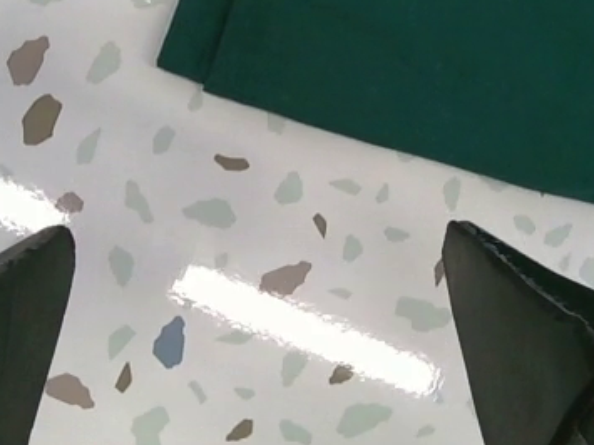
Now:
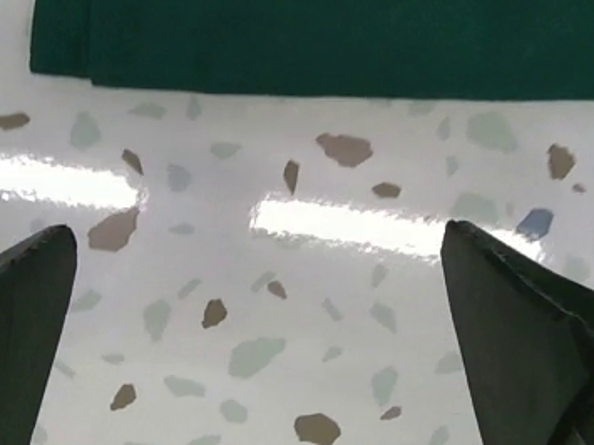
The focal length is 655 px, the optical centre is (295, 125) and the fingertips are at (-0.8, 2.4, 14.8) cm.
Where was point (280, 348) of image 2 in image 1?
[386, 417]
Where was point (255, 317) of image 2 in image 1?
[373, 383]
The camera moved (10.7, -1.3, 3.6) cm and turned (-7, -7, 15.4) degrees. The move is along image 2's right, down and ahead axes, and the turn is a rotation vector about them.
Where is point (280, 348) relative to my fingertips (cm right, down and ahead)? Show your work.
Match in image 1: (386, 417)
Lens distortion: small
With the camera's turn undone = (386, 417) rotated by (7, 7, -15.4) degrees = (526, 290)
Shift in x = 526 - 280 = 246 px
Pixels from centre = 526 - 295 = 231 px
Depth = (focal length * move right - pixels from centre * move ahead) / shift = (655 * 10.7 - 231 * 3.6) / 246 = (7008.5 - 831.6) / 246 = 6176.9 / 246 = 25.1 cm
Right of the camera = (x - centre x) * depth / focal length = (280 - 295) * 25.1 / 655 = -0.6 cm
Down from the camera = (y - centre y) * depth / focal length = (348 - 125) * 25.1 / 655 = 8.5 cm
From the fingertips = (right, down, depth) - fingertips = (-0.6, 8.5, 25.1) - (-0.8, 2.4, 14.8) = (0.2, 6.1, 10.3) cm
If I closed now, would that point be between the fingertips? no
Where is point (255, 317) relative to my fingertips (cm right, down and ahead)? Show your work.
Match in image 1: (373, 383)
Lens distortion: small
With the camera's turn undone = (373, 383) rotated by (7, 7, -15.4) degrees = (506, 261)
Shift in x = 506 - 255 = 251 px
Pixels from centre = 506 - 295 = 211 px
Depth = (focal length * move right - pixels from centre * move ahead) / shift = (655 * 10.7 - 211 * 3.6) / 251 = (7008.5 - 759.6) / 251 = 6248.9 / 251 = 24.9 cm
Right of the camera = (x - centre x) * depth / focal length = (255 - 295) * 24.9 / 655 = -1.5 cm
Down from the camera = (y - centre y) * depth / focal length = (317 - 125) * 24.9 / 655 = 7.3 cm
From the fingertips = (right, down, depth) - fingertips = (-1.5, 7.3, 24.9) - (-0.8, 2.4, 14.8) = (-0.7, 4.9, 10.1) cm
If I closed now, would that point be between the fingertips? no
